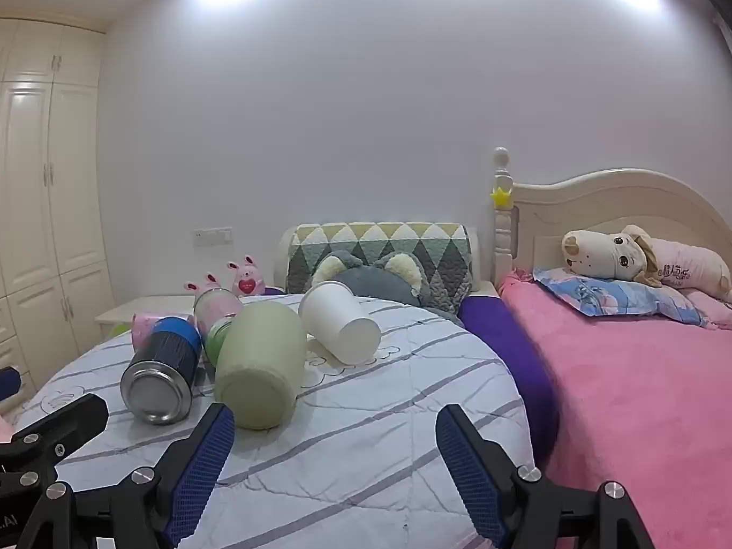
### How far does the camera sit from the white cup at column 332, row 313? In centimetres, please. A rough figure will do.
34cm

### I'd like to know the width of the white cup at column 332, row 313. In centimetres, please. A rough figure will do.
6cm

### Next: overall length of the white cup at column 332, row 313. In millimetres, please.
106mm

